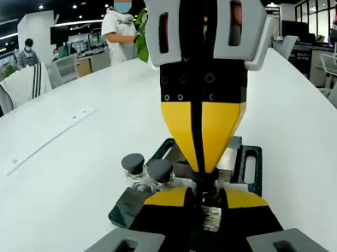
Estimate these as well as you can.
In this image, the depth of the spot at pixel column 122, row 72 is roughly 92 cm.
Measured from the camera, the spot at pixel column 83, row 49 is 532 cm away.
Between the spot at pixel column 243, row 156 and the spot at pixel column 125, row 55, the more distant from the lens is the spot at pixel column 125, row 55.
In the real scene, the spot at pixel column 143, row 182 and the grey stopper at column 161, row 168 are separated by 2 cm, point to point.
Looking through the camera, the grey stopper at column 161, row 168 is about 13 cm away.
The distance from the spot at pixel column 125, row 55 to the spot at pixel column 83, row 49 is 497 cm.
